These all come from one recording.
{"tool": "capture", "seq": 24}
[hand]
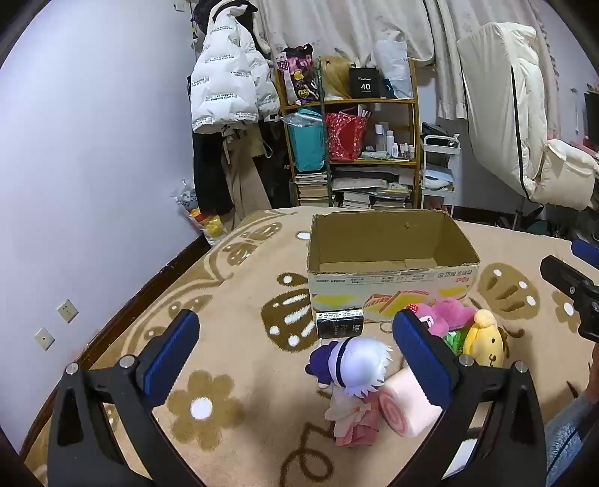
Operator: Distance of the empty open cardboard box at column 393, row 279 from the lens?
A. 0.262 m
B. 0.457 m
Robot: A. 0.262 m
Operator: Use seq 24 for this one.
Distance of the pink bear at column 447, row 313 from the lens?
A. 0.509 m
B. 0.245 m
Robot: B. 0.245 m
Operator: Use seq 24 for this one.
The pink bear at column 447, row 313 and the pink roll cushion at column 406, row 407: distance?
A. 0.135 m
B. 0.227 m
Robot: A. 0.135 m
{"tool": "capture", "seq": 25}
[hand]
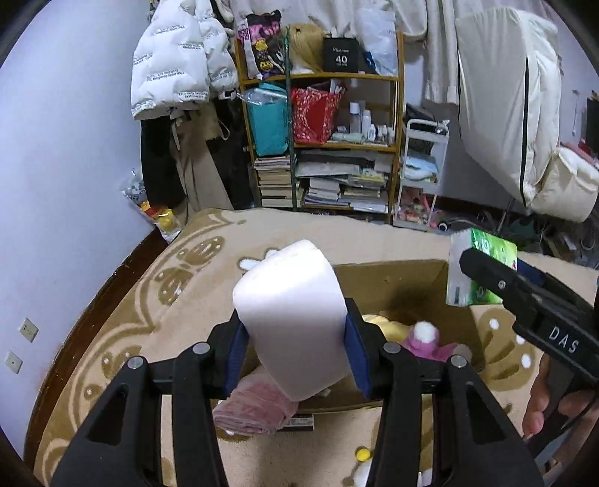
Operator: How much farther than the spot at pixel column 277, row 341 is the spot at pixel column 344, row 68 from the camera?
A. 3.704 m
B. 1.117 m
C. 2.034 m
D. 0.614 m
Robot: D. 0.614 m
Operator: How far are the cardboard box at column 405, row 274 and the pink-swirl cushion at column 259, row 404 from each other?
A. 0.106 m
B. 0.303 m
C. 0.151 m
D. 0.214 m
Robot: D. 0.214 m
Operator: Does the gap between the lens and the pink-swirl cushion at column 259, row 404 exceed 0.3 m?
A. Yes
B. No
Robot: B. No
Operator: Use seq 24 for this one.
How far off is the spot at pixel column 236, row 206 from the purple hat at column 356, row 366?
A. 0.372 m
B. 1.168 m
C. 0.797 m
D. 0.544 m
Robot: B. 1.168 m
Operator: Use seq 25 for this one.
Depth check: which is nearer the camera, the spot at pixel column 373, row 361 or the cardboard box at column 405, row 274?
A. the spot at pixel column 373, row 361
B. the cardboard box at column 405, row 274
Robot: A. the spot at pixel column 373, row 361
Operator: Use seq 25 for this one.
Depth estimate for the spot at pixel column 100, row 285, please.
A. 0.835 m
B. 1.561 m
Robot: A. 0.835 m
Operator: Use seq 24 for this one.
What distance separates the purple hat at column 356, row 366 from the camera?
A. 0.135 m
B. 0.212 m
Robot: B. 0.212 m
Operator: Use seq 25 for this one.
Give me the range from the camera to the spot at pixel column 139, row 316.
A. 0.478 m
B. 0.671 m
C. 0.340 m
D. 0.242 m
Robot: C. 0.340 m
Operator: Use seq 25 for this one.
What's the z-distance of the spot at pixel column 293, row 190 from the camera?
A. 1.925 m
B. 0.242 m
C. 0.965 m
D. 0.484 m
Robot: C. 0.965 m
